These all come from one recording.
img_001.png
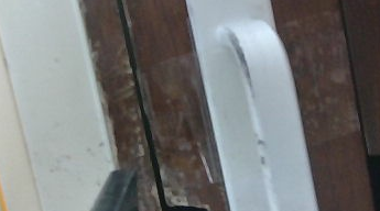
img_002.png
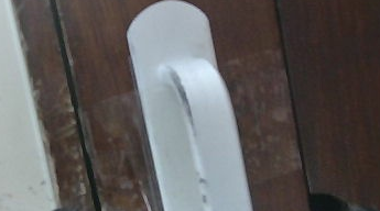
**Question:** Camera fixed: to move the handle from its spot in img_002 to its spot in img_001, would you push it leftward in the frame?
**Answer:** No

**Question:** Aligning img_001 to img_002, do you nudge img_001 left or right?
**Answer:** Left

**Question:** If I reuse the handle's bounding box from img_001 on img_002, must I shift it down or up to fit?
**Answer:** Down

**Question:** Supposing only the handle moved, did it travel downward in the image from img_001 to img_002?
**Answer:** Yes

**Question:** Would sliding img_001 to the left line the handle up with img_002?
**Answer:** Yes

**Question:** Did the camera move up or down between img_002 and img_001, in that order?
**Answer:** Down

